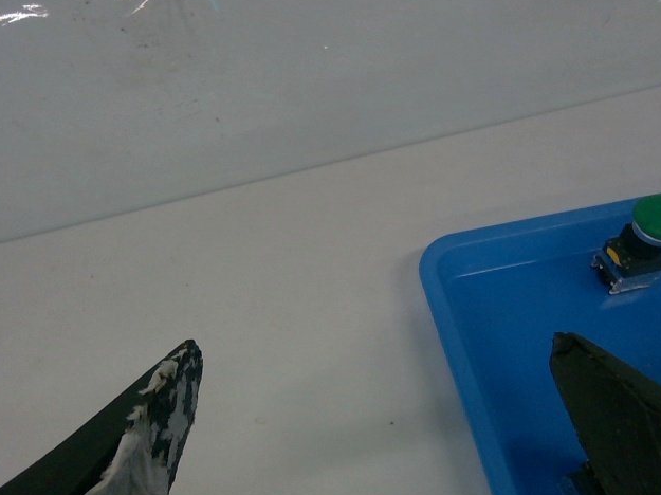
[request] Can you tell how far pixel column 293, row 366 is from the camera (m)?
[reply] 0.320 m.
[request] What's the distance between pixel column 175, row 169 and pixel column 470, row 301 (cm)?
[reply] 32.5 cm.
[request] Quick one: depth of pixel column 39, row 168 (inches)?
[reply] 17.0 in.
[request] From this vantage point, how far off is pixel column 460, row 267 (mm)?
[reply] 340 mm.
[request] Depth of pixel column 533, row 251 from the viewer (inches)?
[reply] 13.4 in.
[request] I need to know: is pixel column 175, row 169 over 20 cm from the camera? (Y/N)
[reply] Y.
